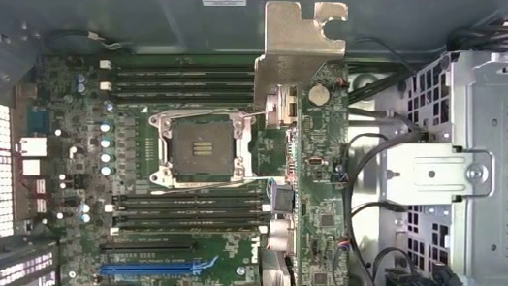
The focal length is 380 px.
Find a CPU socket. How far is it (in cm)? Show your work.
Pixel: (203, 143)
Opposite edges: (159, 148), (247, 148)
Size in the image = 247 - 159 = 88 px
True size ≈ 8.5 cm
Depth = focal length · true size / size in the image = 380 · 8.5 / 88 = 36.7 cm
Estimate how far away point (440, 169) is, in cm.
29.9
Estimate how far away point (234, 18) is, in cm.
29.1
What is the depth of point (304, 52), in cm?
12.0
